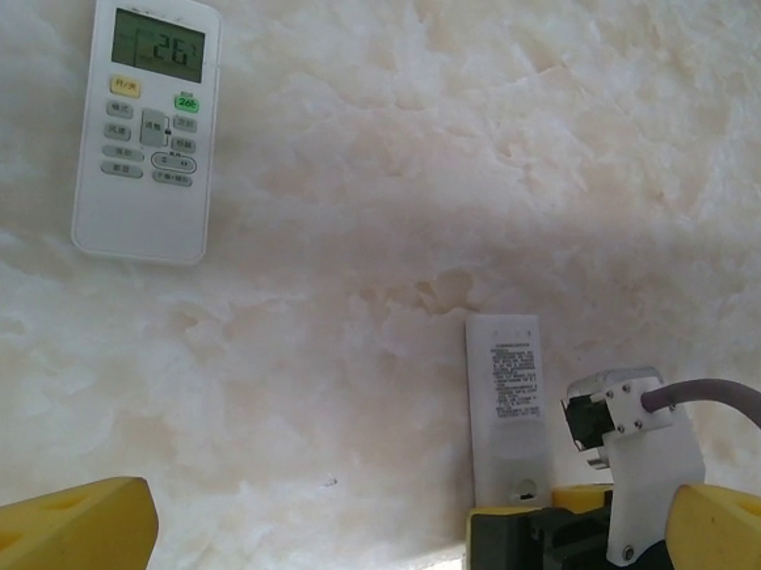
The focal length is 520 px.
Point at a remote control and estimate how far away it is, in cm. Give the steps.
Position in the image: (503, 393)
Edge pixels: (469, 413), (543, 408)
Apparent size = sqrt((543 - 469)^2 + (413 - 408)^2) = 74 px
Real size: about 4.5 cm
Distance from the camera = focal length * real size / apparent size = 520 * 4.5 / 74 = 31.6 cm
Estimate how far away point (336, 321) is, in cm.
27.9
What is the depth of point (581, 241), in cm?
36.8
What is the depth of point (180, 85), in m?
0.241
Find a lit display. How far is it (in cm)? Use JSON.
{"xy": [159, 47], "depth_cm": 23.9}
